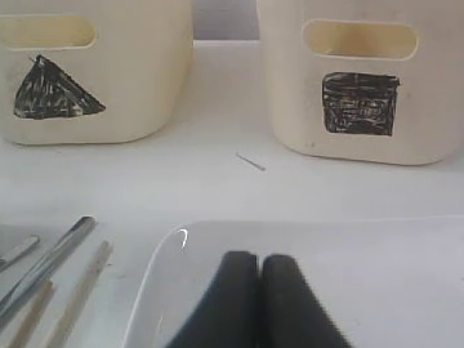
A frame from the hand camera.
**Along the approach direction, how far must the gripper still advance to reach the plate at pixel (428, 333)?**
7.7 in.

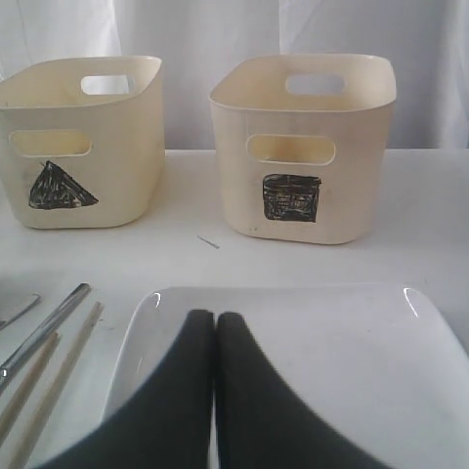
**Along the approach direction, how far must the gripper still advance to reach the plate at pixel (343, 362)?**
8.0 in.

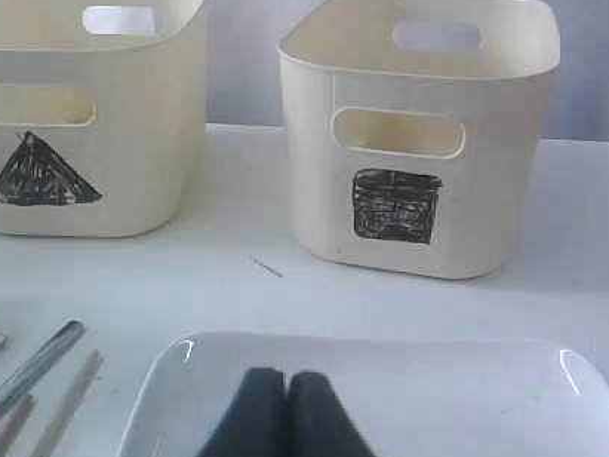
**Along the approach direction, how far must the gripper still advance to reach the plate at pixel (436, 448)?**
8.2 in.

